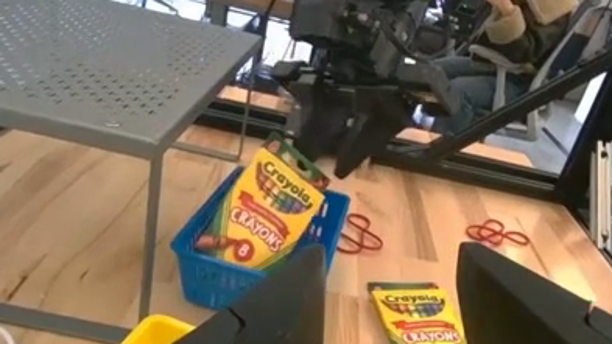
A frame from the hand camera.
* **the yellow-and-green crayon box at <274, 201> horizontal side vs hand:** left
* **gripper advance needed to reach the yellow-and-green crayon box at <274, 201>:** 27.4 centimetres
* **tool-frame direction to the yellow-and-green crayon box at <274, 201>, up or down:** down
